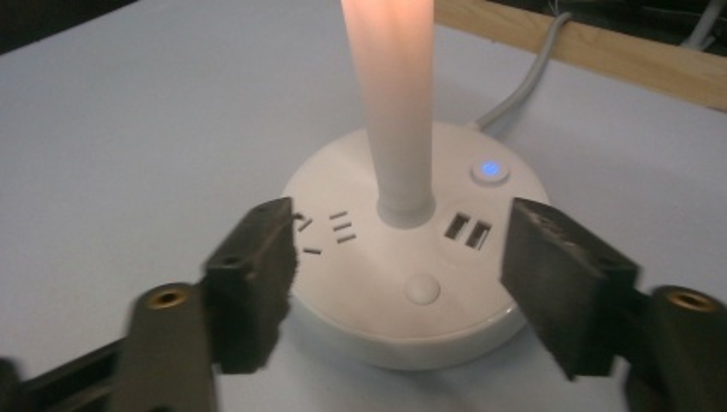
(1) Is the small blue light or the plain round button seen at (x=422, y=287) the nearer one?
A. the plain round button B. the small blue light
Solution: A
